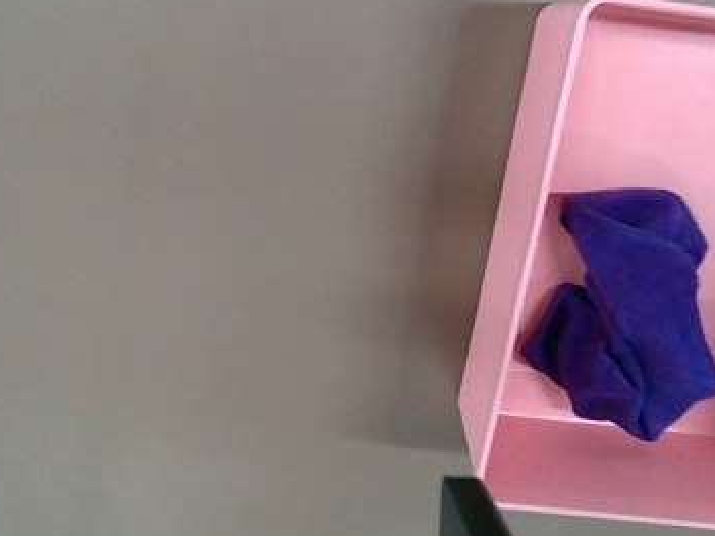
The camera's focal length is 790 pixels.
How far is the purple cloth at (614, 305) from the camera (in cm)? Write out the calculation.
Actual size ~ 16.6 cm
Endpoints: (600, 192), (631, 435)
Size in pixels = sqrt((631 - 600)**2 + (435 - 192)**2) = 245 px
Distance from the camera = focal length * actual size / size in pixels = 790 * 16.6 / 245 = 53.5 cm
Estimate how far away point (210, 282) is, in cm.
56.3
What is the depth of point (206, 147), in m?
0.534
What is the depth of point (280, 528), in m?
0.624
